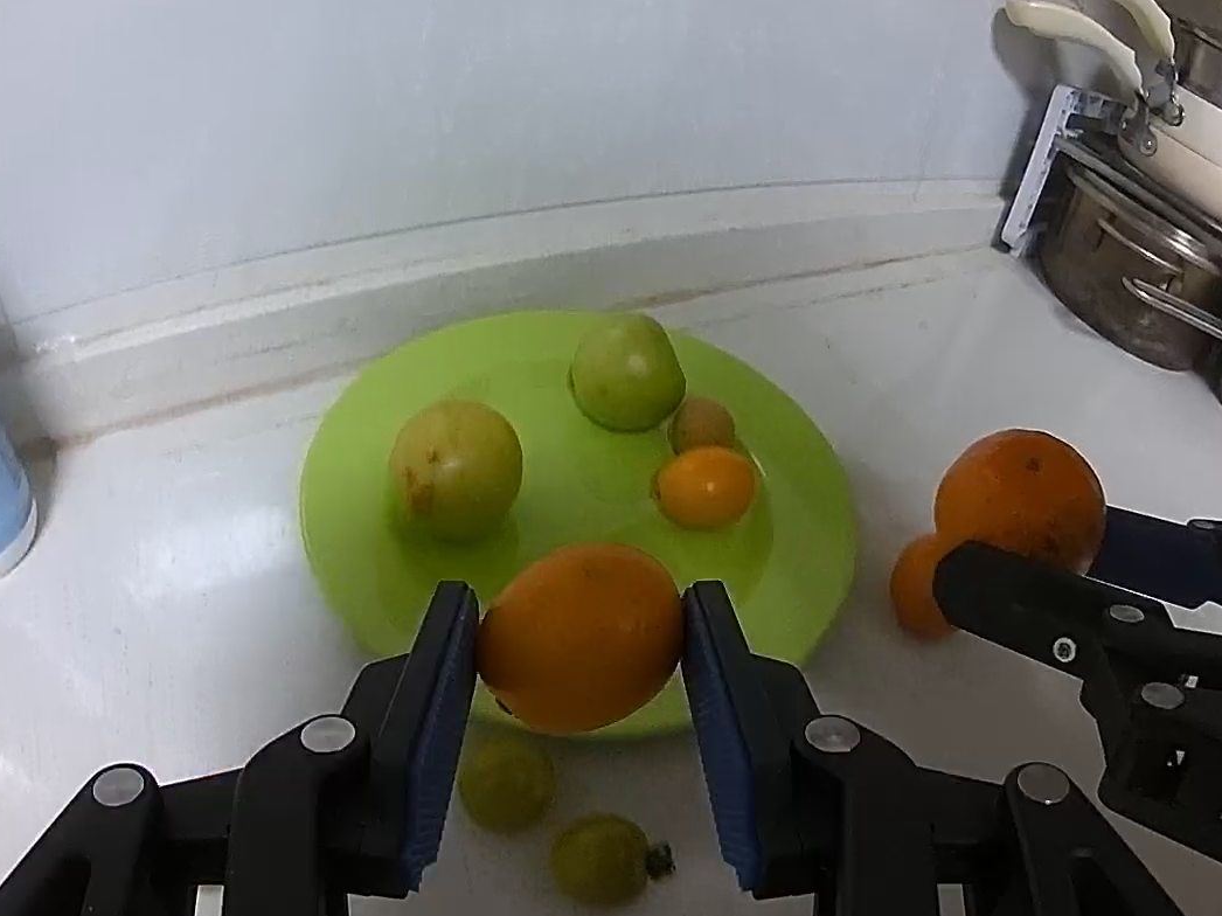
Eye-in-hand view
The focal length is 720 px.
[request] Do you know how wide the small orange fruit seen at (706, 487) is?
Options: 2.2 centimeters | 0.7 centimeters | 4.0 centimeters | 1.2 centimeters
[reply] 4.0 centimeters
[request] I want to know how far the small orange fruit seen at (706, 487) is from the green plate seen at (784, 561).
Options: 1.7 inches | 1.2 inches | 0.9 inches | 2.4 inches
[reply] 1.7 inches
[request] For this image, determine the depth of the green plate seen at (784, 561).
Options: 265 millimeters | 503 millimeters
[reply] 265 millimeters
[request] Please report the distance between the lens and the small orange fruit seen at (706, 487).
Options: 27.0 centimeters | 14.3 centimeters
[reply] 27.0 centimeters
